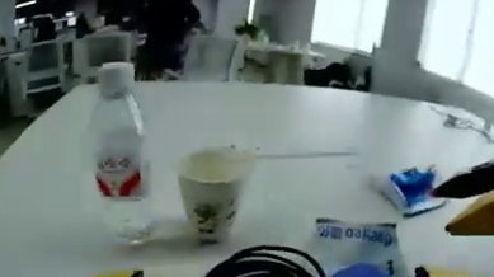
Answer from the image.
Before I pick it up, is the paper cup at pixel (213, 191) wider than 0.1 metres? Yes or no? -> no
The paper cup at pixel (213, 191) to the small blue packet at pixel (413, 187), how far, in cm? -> 33 centimetres
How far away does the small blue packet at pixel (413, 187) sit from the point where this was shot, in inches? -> 16 inches
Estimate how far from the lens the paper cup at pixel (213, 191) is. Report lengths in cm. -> 24 centimetres
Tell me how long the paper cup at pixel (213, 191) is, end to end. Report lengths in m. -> 0.09 metres
